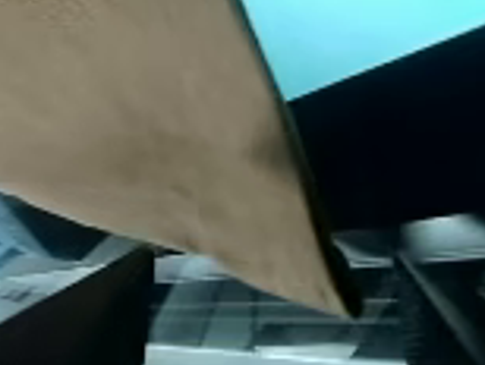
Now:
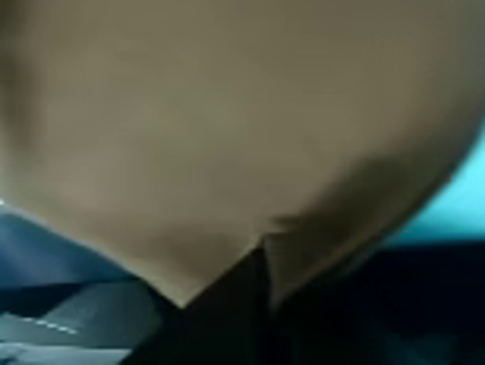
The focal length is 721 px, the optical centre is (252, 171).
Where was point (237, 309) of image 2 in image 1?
on the gripper
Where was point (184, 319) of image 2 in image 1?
on the gripper
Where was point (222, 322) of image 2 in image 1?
on the gripper
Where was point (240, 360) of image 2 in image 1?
on the gripper
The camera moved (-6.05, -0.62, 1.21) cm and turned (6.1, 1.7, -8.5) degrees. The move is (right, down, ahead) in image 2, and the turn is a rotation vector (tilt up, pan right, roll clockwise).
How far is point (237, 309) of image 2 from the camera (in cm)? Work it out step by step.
Same point in image 1: it moves with the camera, so can't triangulate
Depth by eye ≈ 12.8 cm
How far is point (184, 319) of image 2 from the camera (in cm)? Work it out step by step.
Same point in image 1: it moves with the camera, so can't triangulate
Depth by eye ≈ 12.4 cm
